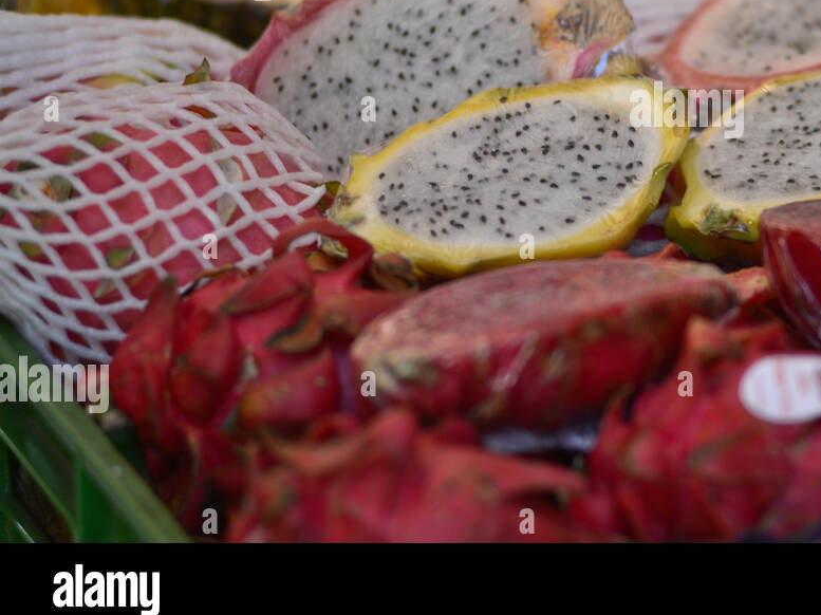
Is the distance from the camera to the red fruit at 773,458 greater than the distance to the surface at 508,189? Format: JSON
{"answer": false}
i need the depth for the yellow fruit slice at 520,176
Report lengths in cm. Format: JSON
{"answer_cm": 56.4}
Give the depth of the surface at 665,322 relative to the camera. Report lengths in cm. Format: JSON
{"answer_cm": 48.8}
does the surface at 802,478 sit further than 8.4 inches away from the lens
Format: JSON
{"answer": true}
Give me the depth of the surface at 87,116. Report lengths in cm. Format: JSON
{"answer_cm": 57.6}
